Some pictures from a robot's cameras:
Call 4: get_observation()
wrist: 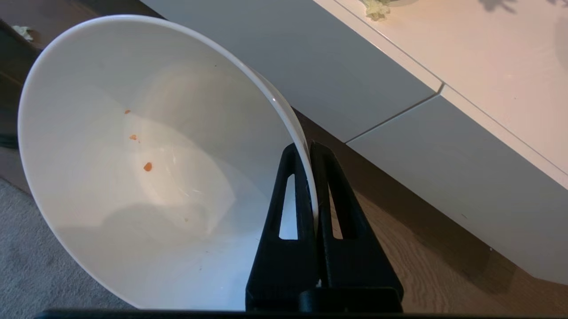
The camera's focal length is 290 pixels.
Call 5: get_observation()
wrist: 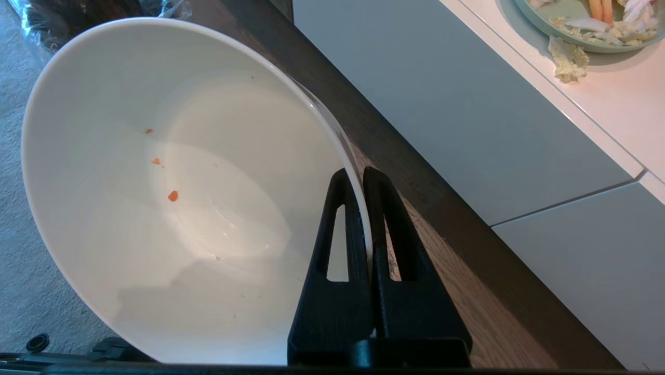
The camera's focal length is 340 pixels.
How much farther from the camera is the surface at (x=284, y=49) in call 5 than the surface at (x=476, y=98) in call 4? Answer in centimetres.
47.7 centimetres
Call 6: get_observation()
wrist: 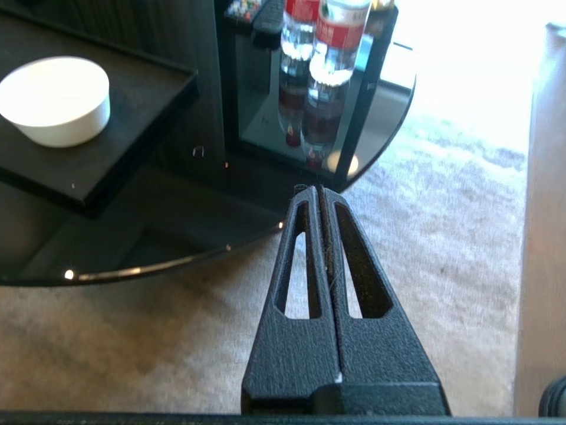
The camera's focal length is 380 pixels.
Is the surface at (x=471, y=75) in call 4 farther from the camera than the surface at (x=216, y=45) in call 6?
No
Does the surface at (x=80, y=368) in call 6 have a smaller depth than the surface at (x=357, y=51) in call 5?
No
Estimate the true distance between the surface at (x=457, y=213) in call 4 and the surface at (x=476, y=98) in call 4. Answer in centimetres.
Roughly 36.1 centimetres
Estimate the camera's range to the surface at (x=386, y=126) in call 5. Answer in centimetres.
Roughly 80.3 centimetres
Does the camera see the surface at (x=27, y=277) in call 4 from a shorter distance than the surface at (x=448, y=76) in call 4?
No
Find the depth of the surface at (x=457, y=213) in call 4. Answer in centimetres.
Roughly 63.6 centimetres
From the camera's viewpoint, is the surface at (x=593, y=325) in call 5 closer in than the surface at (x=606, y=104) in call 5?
No
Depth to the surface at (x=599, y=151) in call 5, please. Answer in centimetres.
Roughly 34.4 centimetres
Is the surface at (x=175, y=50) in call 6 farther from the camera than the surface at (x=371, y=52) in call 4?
Yes
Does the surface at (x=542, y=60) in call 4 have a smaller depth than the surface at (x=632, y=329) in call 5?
Yes
